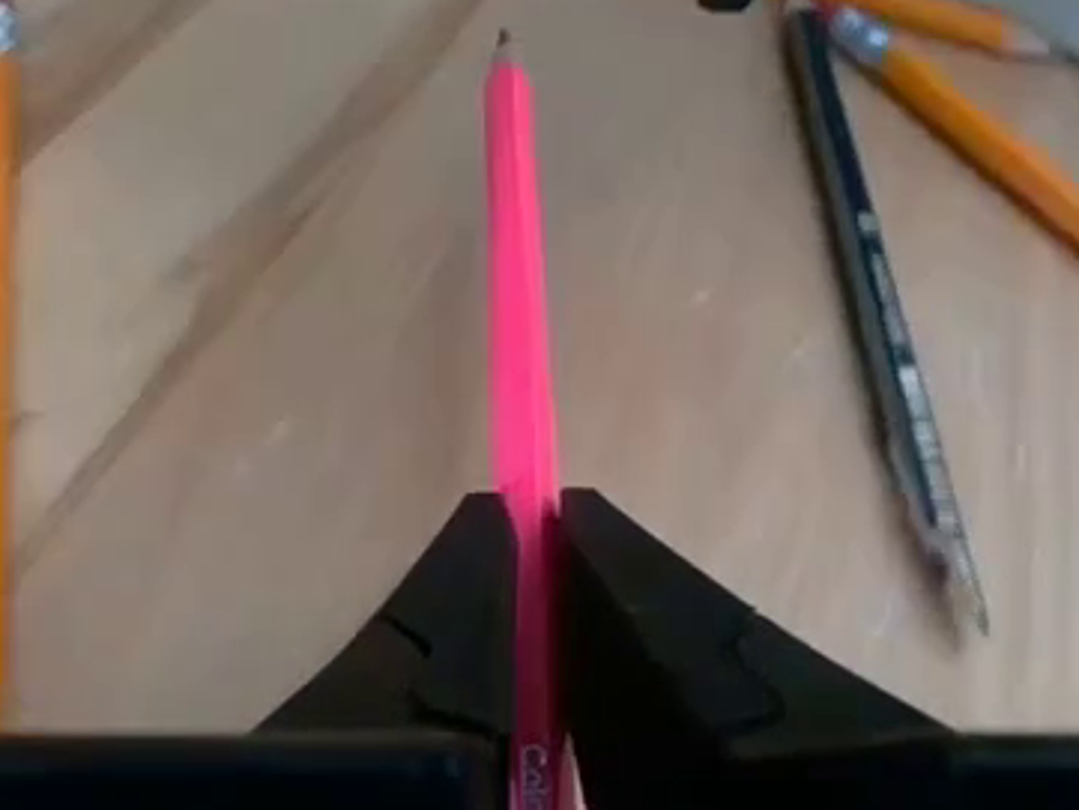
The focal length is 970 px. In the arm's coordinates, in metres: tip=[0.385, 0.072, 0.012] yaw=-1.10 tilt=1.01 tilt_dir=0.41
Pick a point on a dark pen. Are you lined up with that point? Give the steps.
Dark pen: at (877, 300)
Where the gripper would land, going straight down: (495, 613)
Offset right in the picture ≈ 0.065 m
Offset up in the picture ≈ 0.053 m
Picture right, in the arm's axes = (cos(yaw), sin(yaw)) = (cos(-1.10), sin(-1.10)) = (0.454, -0.891)
Picture up, in the arm's axes = (-sin(yaw), cos(yaw)) = (0.891, 0.454)
Move = offset right * picture right + offset up * picture up = 0.065 * (0.454, -0.891) + 0.053 * (0.891, 0.454) = (0.077, -0.034) m
New position = tip + move = (0.385, 0.072) + (0.077, -0.034) = (0.462, 0.038) m
Length of the move = sqrt(0.077^2 + (-0.034)^2) = 0.084 m
Lined up (within 0.02 m)? 0.084 >= 0.02, so no
